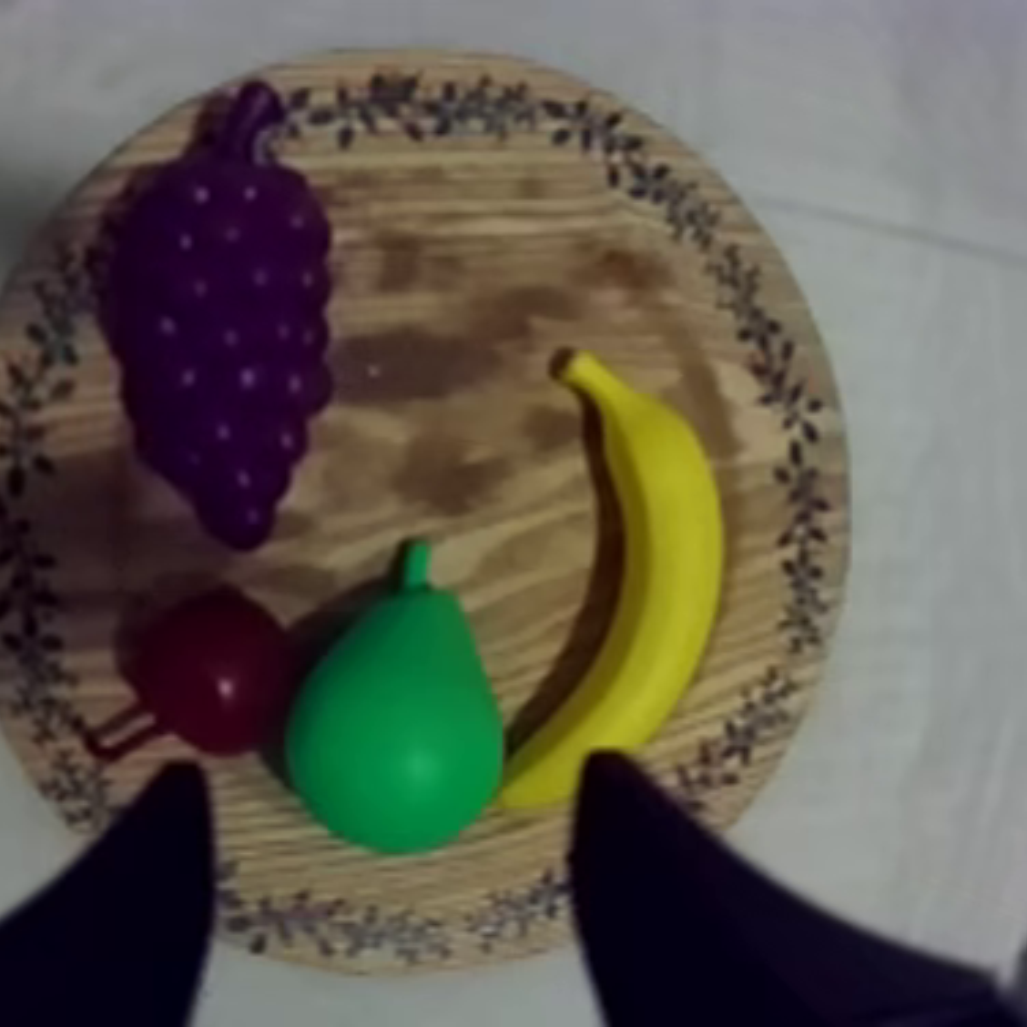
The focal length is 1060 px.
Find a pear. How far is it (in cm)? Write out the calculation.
Pixel: (397, 727)
Edge pixels: (331, 828), (474, 638)
Apparent size = √((474 − 331)² + (828 − 638)²) = 238 px
Real size ≈ 7.5 cm
Depth = focal length × real size / apparent size = 1060 × 7.5 / 238 = 33.4 cm
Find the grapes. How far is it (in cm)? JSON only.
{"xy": [219, 329], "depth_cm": 29.6}
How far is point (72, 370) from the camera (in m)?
0.328
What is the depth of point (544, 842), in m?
0.376
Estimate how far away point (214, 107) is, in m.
0.326
